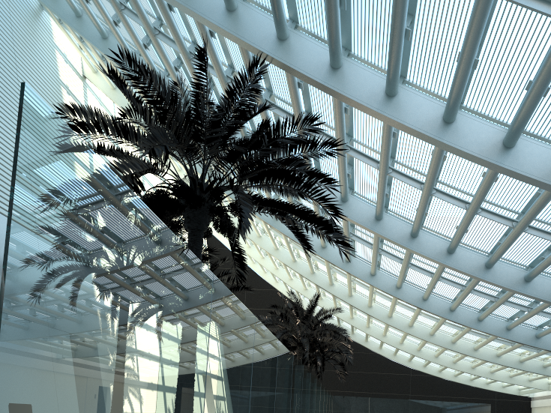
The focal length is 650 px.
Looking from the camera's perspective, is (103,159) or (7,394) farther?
(103,159)

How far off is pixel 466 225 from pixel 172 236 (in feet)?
30.6

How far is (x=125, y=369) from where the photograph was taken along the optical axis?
14.3 ft

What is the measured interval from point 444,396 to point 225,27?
1263 inches

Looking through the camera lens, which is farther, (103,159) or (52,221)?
(103,159)

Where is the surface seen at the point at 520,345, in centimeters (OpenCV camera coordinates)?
(872, 481, 2251)

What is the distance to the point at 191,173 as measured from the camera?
10.9 meters

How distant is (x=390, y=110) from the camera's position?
33.9 feet

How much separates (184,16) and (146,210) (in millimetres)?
9708

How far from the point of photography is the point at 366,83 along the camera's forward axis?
34.5 feet

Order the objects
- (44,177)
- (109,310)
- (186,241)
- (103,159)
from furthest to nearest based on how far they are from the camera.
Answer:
(186,241), (103,159), (109,310), (44,177)

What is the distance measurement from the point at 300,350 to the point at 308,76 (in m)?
19.6

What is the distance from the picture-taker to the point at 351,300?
1092 inches

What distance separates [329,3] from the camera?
920 cm

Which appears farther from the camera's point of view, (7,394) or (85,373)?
(85,373)

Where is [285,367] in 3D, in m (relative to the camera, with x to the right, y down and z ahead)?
(0.21, 3.37, 13.53)

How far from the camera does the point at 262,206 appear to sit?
10725 millimetres

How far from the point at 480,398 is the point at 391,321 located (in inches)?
562

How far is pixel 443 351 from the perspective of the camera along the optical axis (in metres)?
29.6

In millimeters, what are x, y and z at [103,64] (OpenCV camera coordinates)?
(-5383, -4299, 22337)

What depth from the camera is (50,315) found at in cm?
335

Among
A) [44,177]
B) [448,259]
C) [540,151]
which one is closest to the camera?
[44,177]

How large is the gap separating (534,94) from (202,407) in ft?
18.3
